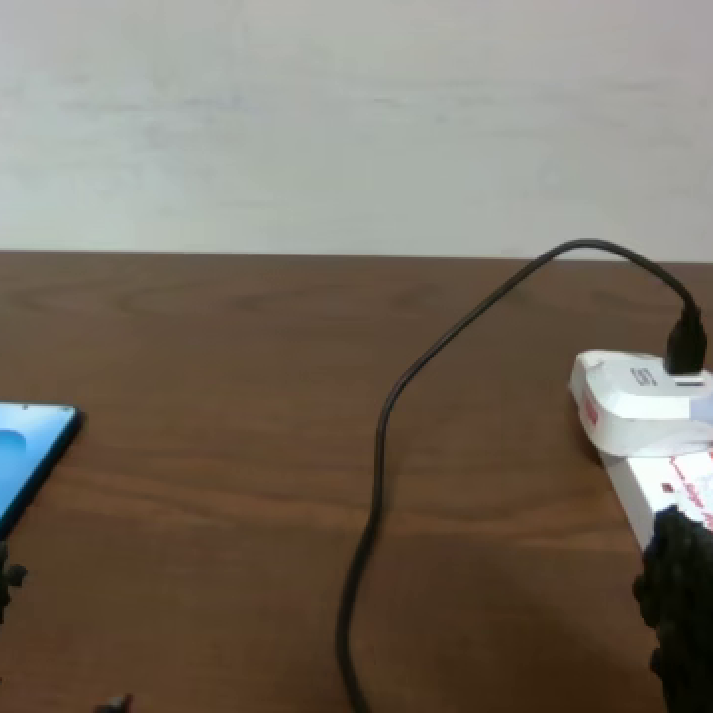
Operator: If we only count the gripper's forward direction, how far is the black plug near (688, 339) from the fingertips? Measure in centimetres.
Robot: 22.9 cm.
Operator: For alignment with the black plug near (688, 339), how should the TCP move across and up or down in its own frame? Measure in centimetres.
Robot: Right 19.3 cm and down 5.7 cm.
